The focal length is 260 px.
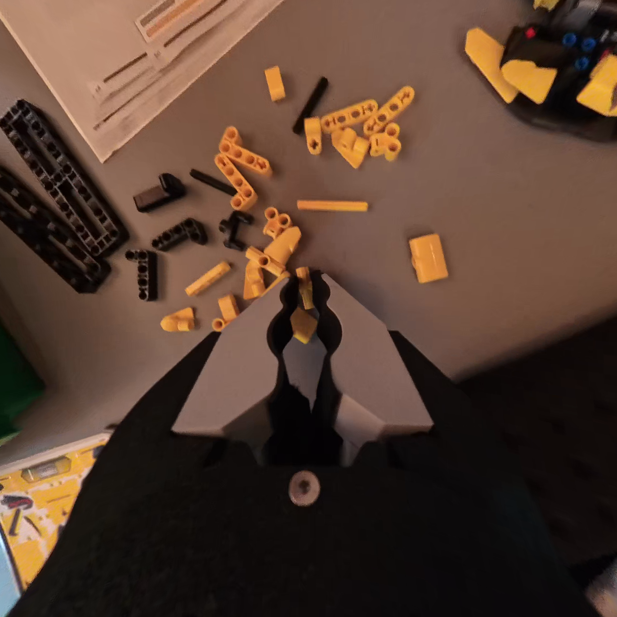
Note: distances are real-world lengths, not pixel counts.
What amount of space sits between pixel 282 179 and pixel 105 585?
6.43 inches

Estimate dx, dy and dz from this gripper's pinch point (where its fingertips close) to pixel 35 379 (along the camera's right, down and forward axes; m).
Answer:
(-0.184, 0.062, 0.022)

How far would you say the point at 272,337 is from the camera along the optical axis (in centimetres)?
9.5

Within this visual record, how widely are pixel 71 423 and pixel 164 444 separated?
0.597ft

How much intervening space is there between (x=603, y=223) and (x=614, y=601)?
26.5cm

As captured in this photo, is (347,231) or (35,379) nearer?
(347,231)

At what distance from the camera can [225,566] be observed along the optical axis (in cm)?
4.1

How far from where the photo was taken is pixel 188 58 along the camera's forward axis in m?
0.152

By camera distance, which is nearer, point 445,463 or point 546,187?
point 445,463

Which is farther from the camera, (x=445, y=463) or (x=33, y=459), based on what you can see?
(x=33, y=459)

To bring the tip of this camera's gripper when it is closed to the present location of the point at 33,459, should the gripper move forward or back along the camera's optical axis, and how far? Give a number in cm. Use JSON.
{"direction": "forward", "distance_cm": 3.2}

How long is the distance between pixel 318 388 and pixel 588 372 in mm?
132

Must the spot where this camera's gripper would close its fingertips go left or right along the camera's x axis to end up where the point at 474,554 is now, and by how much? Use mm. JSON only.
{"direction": "right", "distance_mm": 27}

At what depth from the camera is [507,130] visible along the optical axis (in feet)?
0.448

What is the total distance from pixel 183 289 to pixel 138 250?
0.034 meters

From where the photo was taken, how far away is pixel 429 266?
0.139 meters

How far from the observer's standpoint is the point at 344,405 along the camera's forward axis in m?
0.070

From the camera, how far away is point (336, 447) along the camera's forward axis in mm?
156

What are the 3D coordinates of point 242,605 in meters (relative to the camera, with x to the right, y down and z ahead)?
(-0.010, 0.043, 0.037)

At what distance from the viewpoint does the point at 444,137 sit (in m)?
0.140

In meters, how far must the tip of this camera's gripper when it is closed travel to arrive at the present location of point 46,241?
0.172

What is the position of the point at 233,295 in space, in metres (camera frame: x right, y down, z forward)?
(-0.046, -0.008, 0.157)

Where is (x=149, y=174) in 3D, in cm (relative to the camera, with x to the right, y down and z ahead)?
(-9.8, -8.3, 16.0)

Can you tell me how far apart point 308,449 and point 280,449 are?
18 millimetres

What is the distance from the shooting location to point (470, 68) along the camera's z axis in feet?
0.447

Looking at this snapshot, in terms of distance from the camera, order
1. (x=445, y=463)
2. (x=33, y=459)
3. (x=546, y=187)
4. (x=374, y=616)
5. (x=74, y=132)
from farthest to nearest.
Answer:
(x=33, y=459)
(x=74, y=132)
(x=546, y=187)
(x=445, y=463)
(x=374, y=616)

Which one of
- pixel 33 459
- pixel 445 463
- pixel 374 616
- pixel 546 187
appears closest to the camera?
pixel 374 616
